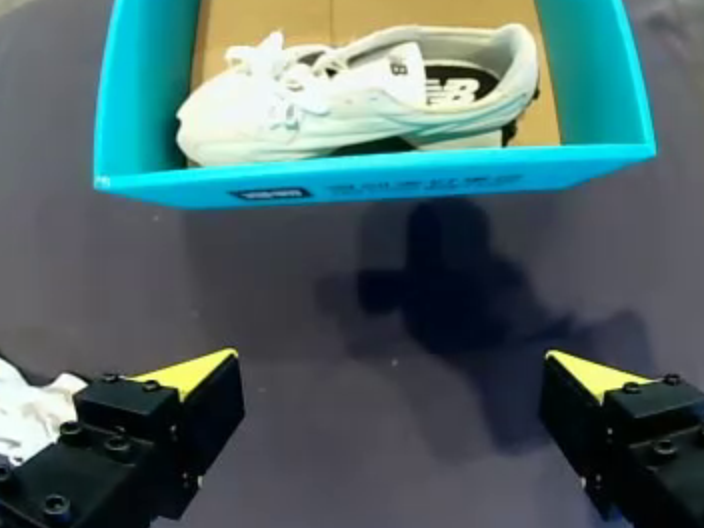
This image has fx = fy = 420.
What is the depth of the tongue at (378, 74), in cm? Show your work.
Real size ≈ 5.9 cm
Opposite edges: (339, 74), (425, 74)
Size in the image = 425 − 339 = 86 px
Depth = focal length × real size ÷ size in the image = 420 × 5.9 ÷ 86 = 28.8 cm
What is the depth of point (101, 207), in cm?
35.9
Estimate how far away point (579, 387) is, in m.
0.09
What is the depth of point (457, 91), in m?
0.32
